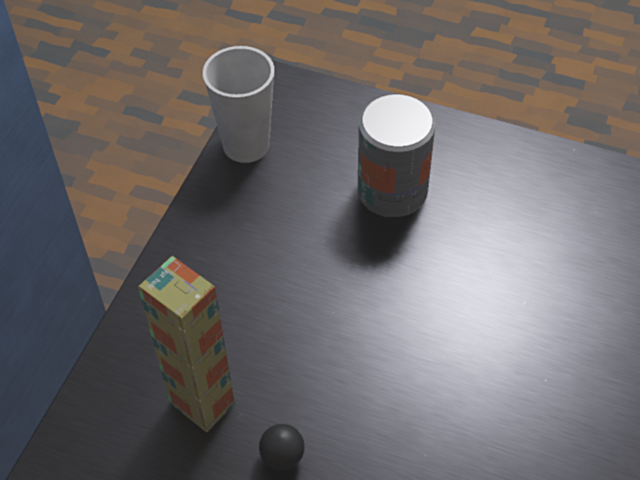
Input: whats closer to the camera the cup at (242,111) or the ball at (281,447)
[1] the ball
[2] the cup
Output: [1] the ball
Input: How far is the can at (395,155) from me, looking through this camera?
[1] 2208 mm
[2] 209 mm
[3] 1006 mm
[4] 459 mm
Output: [3] 1006 mm
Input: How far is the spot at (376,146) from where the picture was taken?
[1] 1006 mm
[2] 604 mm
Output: [1] 1006 mm
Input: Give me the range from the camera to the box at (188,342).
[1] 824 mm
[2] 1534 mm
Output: [1] 824 mm
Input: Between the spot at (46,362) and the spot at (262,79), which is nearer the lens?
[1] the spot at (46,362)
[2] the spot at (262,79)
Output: [2] the spot at (262,79)
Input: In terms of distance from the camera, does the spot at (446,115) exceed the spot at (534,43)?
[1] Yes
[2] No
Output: [2] No
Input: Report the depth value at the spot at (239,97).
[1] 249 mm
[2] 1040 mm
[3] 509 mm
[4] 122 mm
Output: [2] 1040 mm
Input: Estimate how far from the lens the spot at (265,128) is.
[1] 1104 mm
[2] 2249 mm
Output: [1] 1104 mm
